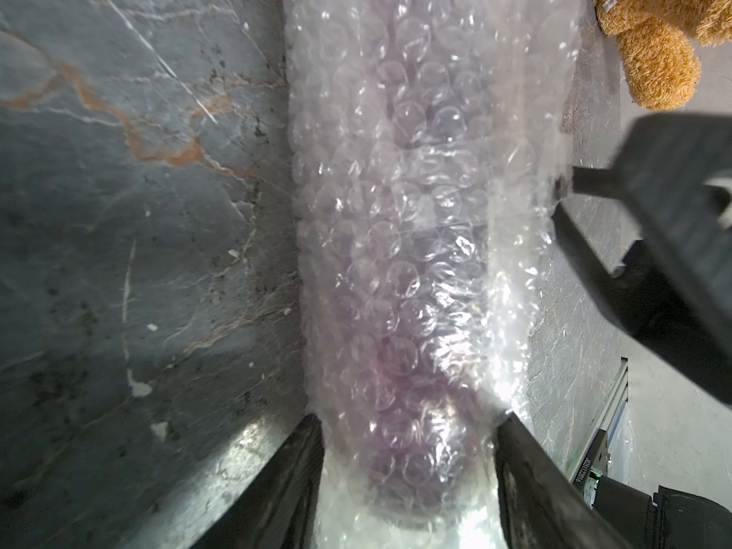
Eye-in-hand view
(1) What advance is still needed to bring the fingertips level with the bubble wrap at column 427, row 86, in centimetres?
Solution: 2.3
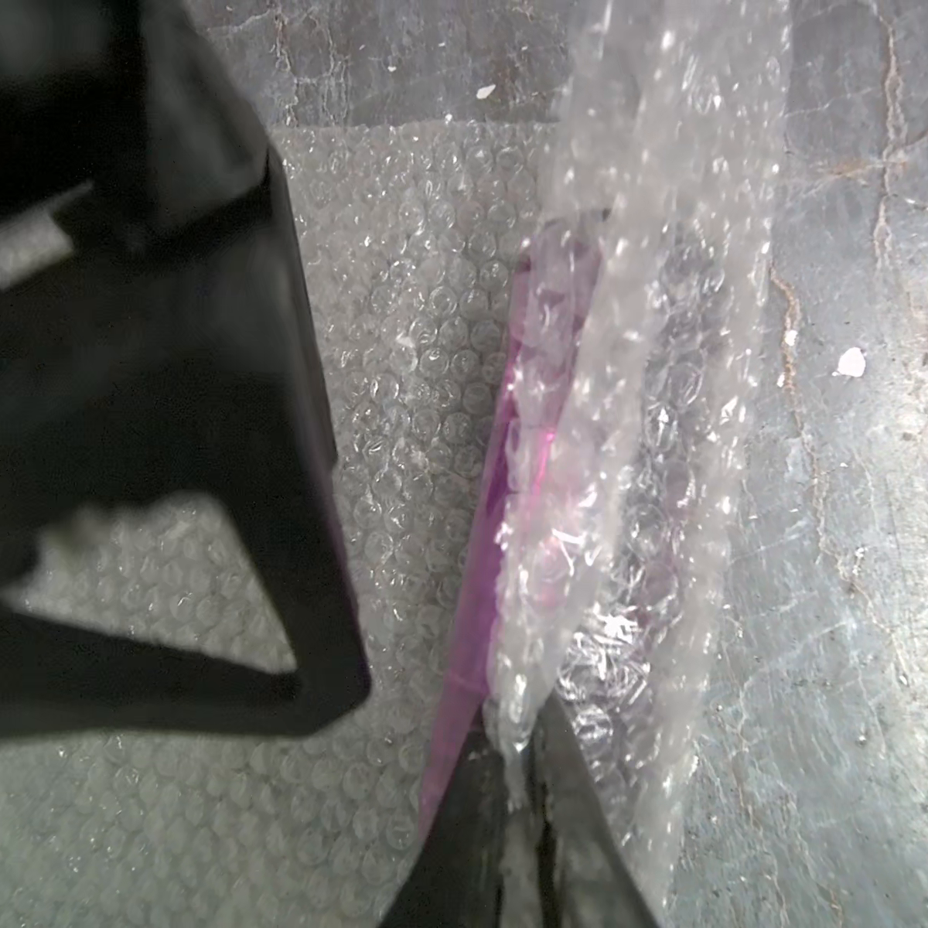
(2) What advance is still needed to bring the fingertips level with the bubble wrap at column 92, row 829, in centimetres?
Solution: 4.1
